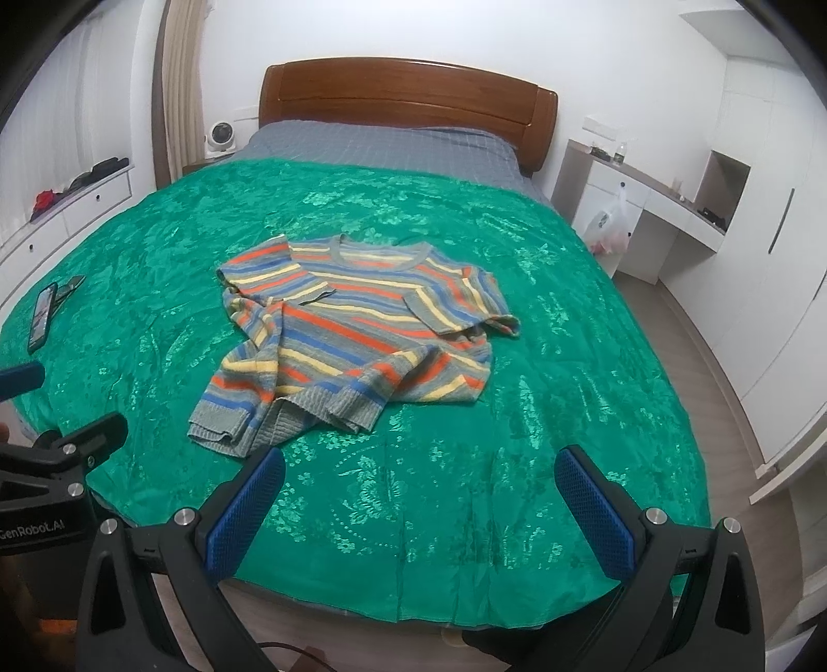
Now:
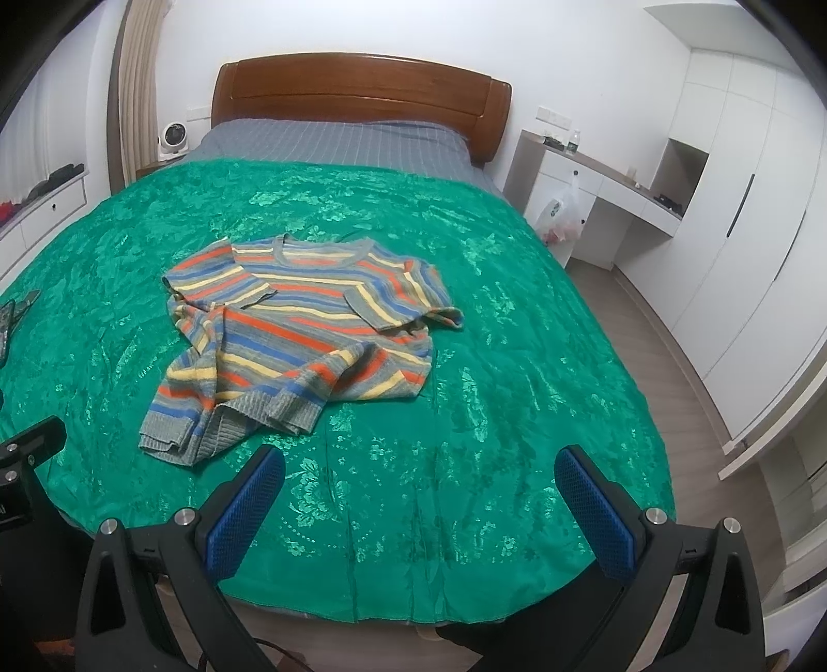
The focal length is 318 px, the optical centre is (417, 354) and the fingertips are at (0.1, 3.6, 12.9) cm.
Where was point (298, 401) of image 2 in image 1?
[360, 399]
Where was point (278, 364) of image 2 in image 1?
[338, 362]
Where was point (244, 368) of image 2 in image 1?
[303, 364]
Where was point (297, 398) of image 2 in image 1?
[360, 396]
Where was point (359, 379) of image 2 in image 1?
[421, 381]
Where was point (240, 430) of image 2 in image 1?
[298, 425]
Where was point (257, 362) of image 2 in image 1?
[317, 359]
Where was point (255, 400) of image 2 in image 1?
[316, 396]
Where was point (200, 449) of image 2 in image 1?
[255, 441]
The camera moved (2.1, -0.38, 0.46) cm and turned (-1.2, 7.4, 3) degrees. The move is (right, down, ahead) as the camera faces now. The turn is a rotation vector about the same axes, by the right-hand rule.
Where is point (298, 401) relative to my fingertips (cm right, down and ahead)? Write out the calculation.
Match in image 1: (360, 399)
Lens distortion: too large to triangulate
Depth ≈ 26.4 cm
Right of the camera ≈ -10.5 cm
Down from the camera ≈ 4.1 cm
Offset = (right, down, depth) − fingertips = (-10.5, 4.1, 26.4) − (0.1, 3.6, 12.9) = (-10.6, 0.5, 13.5) cm
Between the fingers? no
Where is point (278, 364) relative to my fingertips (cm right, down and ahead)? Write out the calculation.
Match in image 1: (338, 362)
Lens distortion: too large to triangulate
Depth ≈ 31.5 cm
Right of the camera ≈ -14.8 cm
Down from the camera ≈ 1.0 cm
Offset = (right, down, depth) − fingertips = (-14.8, 1.0, 31.5) − (0.1, 3.6, 12.9) = (-14.9, -2.6, 18.6) cm
Between the fingers? no
